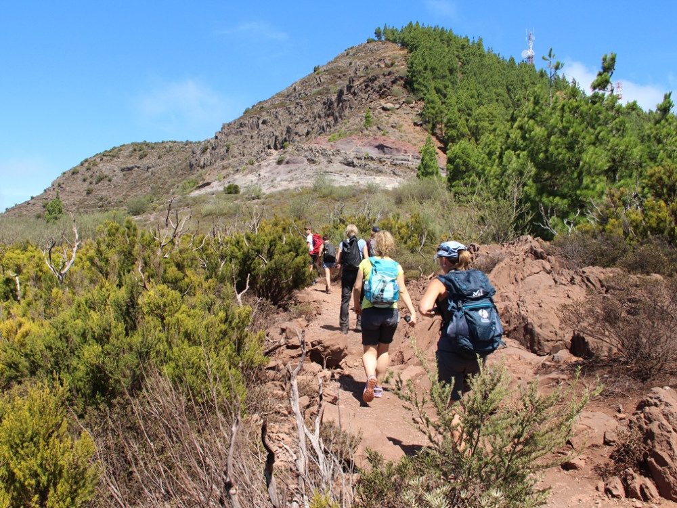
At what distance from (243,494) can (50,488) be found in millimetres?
1015

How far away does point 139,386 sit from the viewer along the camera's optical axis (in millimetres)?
3500

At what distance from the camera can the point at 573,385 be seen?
2311 millimetres

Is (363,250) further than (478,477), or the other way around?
(363,250)

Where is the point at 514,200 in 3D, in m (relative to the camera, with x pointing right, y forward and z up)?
(4.85, 13.45, 1.47)

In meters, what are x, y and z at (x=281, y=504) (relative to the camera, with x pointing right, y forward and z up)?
(-0.25, 2.12, -1.09)

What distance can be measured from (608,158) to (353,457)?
14.5 m

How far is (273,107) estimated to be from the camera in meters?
77.9

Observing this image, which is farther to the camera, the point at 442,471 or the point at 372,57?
the point at 372,57

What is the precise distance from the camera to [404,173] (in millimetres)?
44781

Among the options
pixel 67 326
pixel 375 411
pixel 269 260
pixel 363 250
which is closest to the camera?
pixel 67 326

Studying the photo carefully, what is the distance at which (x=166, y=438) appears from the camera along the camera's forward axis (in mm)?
2293

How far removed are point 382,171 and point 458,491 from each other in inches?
1735

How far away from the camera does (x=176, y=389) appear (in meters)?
3.33

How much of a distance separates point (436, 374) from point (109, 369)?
7.40ft

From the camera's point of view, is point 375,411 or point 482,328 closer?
point 482,328

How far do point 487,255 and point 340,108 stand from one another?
57.1 metres

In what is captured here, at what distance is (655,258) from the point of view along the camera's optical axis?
23.4 feet

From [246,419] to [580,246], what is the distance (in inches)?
302

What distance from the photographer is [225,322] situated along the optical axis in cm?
433

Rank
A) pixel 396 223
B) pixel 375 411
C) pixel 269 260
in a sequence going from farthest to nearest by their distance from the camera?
pixel 396 223, pixel 269 260, pixel 375 411

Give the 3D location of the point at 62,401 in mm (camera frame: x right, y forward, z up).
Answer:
(-1766, 3117, -947)

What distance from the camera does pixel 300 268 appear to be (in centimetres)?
911
